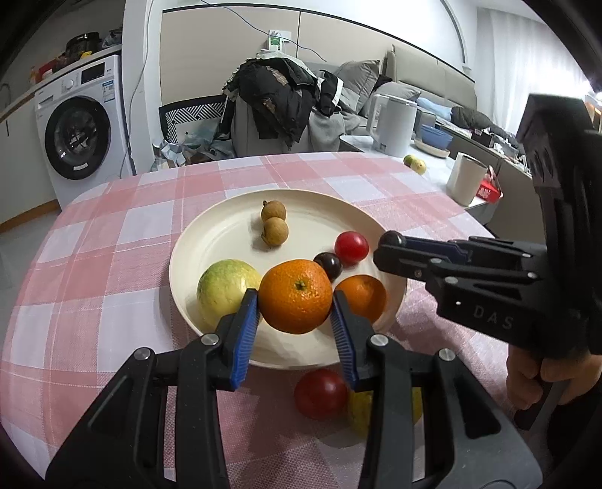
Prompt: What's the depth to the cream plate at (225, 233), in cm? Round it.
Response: Approx. 27 cm

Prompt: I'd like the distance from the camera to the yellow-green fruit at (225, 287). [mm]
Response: Approx. 154 mm

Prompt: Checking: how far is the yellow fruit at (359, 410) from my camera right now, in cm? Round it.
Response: Approx. 11 cm

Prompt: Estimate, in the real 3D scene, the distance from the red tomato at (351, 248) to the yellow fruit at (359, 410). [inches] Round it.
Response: Approx. 6 in

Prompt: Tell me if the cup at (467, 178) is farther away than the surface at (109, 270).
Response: Yep

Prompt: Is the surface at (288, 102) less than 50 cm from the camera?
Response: Nope

